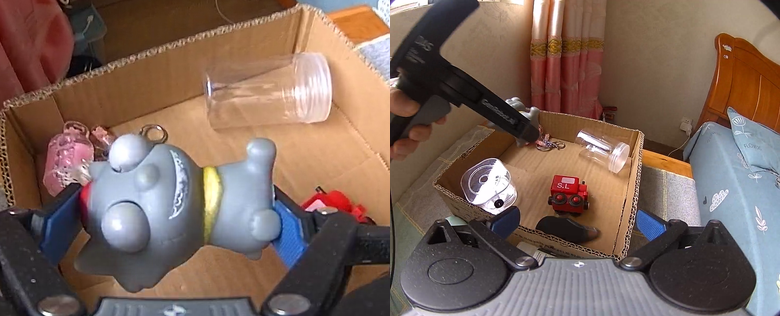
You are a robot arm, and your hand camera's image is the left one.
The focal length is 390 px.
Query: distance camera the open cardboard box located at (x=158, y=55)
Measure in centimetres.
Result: That's 26.5 centimetres.
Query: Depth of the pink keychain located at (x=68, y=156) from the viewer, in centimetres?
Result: 25.2 centimetres or so.
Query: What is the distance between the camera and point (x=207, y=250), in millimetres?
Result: 247 millimetres from the camera.
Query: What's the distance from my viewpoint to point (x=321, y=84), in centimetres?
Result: 26.4 centimetres from the camera.
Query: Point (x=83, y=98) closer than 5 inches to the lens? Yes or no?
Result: No.
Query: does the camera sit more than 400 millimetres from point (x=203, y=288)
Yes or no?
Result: No.
